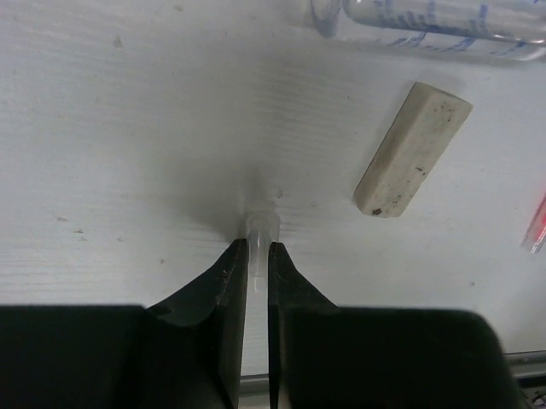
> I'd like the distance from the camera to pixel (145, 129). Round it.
0.11 metres.
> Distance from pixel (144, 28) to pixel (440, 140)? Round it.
0.11 metres.
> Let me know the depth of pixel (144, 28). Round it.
0.09 metres.
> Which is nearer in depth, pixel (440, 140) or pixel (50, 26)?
Pixel (50, 26).
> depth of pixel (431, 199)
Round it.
0.16 metres.
